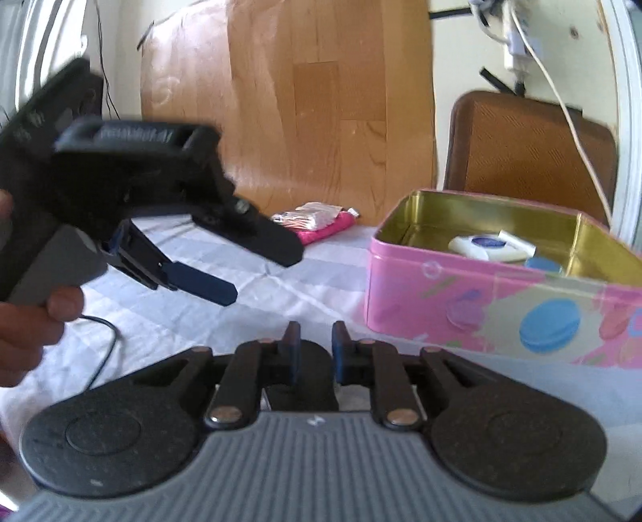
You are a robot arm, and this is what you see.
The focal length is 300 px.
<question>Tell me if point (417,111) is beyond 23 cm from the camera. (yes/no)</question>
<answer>Yes</answer>
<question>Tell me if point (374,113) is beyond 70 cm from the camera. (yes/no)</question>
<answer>No</answer>
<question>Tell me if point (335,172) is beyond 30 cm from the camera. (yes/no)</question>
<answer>Yes</answer>
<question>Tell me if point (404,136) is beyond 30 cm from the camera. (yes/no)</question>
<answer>Yes</answer>
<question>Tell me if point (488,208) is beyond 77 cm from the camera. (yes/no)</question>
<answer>No</answer>
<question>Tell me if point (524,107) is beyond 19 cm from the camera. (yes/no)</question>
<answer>Yes</answer>
